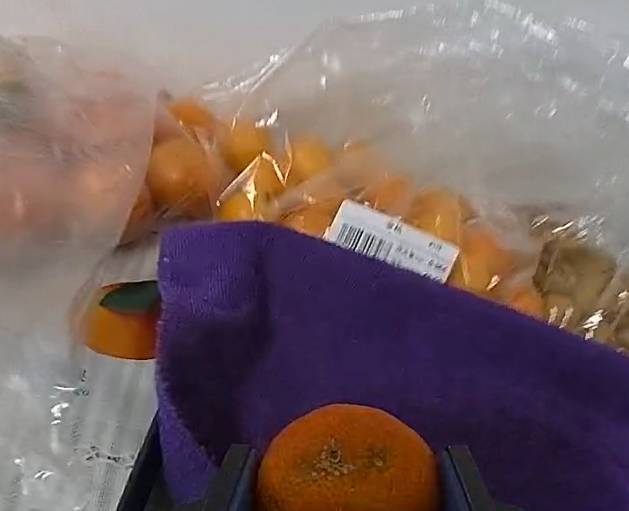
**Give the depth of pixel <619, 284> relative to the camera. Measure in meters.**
0.251 meters.

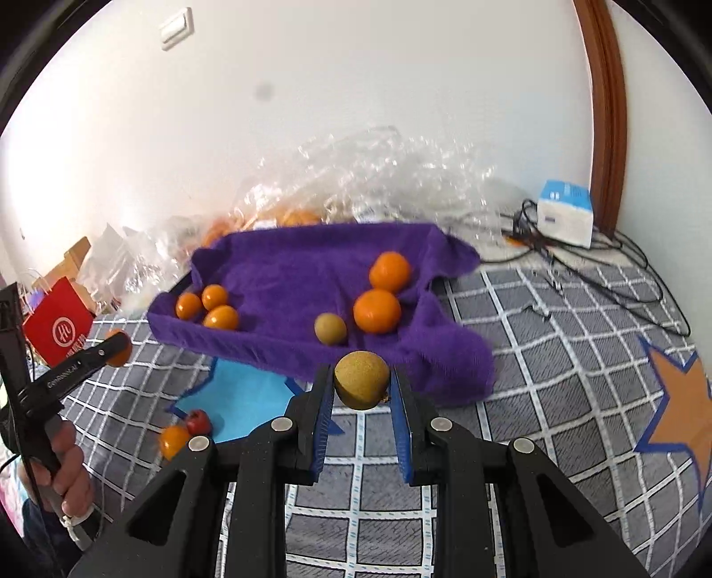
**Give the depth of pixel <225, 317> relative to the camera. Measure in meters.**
0.252 meters.

